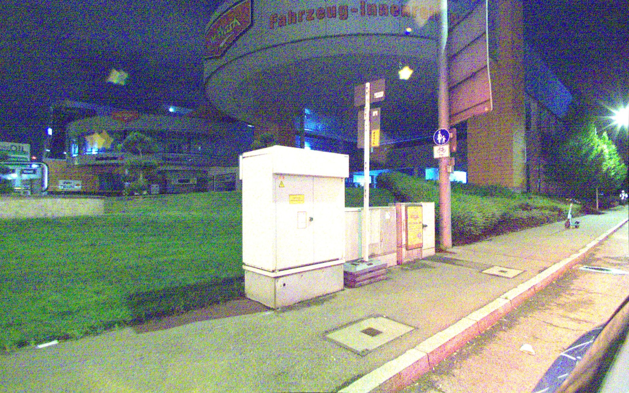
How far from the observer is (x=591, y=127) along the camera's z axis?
28.2 meters

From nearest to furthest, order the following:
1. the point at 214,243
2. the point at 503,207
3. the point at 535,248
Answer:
the point at 214,243 < the point at 535,248 < the point at 503,207

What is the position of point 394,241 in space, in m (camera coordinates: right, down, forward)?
(1.63, 0.90, 6.28)

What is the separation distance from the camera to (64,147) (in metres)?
53.3

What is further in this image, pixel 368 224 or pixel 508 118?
pixel 508 118

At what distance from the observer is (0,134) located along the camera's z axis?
64.0 m

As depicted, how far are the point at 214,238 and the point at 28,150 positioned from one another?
199 ft

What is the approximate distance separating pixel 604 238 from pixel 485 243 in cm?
472

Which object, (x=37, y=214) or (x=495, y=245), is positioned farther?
(x=495, y=245)

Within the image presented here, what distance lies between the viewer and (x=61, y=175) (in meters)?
53.0

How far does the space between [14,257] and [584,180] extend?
38.1 m

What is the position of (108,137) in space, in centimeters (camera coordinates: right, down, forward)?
(-3331, -885, 5381)

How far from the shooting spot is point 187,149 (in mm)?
48984

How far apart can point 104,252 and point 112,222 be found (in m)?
1.46

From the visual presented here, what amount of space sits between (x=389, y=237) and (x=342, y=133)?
157 ft

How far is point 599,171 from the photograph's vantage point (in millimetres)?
27438

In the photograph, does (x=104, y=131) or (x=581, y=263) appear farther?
(x=104, y=131)

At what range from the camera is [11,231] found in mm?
5138

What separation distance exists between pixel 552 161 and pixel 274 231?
117 ft

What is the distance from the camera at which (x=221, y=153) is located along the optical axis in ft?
208

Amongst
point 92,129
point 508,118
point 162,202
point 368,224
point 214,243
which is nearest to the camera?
point 368,224

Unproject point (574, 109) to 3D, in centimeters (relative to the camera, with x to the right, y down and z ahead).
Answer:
(2420, -737, 2983)

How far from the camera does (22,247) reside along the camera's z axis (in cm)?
474
